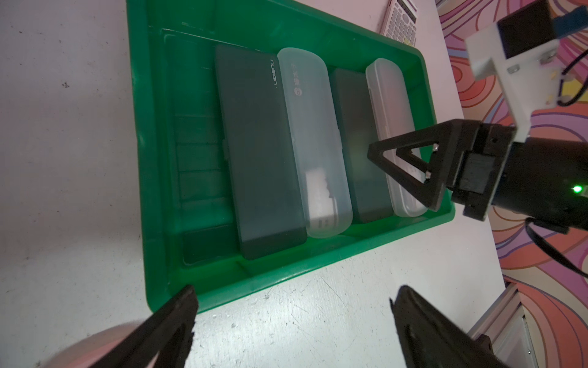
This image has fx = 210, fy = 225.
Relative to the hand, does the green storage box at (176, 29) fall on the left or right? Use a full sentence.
Measured against the claw, the green storage box lies left.
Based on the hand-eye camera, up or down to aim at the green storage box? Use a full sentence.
As shown by the wrist cam, the gripper reaches the green storage box in aim by moving up.
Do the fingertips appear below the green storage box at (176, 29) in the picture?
Yes.
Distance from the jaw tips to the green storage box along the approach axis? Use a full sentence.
The axial distance from the jaws to the green storage box is 0.184 m.
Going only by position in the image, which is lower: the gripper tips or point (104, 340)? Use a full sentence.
In the image, point (104, 340) appears lower than the gripper tips.
